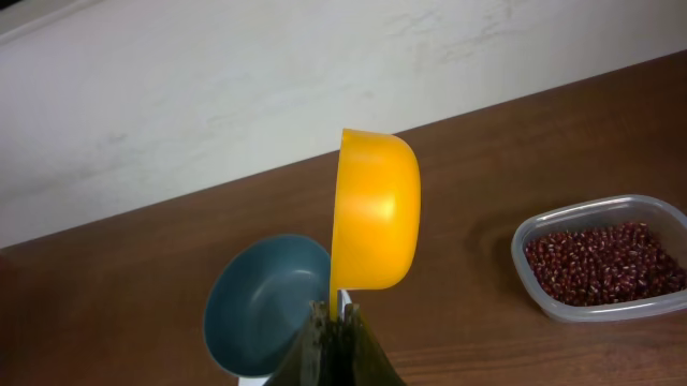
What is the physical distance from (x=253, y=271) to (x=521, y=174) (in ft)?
1.346

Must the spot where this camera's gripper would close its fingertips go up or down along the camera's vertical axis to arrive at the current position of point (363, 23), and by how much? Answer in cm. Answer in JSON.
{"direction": "up", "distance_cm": 28.4}

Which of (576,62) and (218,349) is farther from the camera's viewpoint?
(576,62)

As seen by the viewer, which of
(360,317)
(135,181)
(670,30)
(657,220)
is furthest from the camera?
(135,181)

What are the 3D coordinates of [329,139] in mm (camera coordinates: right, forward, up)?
(-22, 665, 100)

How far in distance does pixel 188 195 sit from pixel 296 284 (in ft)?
1.321

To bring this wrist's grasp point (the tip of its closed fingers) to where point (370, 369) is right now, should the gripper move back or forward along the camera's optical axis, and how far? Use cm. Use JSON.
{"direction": "back", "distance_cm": 3.5}

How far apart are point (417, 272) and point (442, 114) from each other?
0.315 metres

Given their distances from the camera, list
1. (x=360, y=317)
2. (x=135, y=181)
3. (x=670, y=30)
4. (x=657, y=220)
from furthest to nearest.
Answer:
(x=135, y=181) > (x=670, y=30) > (x=657, y=220) > (x=360, y=317)

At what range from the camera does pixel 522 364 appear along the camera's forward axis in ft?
1.200

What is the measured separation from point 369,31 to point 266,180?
0.338 meters

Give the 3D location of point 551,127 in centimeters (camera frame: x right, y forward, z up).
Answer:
(33.9, 55.6, 10.5)

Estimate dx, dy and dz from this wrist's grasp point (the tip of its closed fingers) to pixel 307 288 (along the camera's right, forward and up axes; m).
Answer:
(-0.043, 0.364, -0.092)

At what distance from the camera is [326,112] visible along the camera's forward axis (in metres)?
0.619

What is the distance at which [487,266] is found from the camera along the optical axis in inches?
17.52

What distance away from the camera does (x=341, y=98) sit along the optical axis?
1.970ft

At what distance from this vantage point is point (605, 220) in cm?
38.2

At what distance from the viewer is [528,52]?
0.558 m

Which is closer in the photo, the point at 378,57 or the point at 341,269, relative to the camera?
the point at 341,269

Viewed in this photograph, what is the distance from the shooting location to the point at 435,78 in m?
0.583

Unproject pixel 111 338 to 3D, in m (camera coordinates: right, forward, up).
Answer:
(-0.374, 0.562, -0.238)

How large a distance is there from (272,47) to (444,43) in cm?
26.7

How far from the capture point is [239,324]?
43.9cm

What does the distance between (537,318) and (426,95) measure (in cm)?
38.7

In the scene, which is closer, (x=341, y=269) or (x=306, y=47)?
(x=341, y=269)

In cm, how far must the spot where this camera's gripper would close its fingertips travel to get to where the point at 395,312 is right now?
37.6

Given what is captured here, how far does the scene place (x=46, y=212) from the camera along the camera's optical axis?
76.5 centimetres
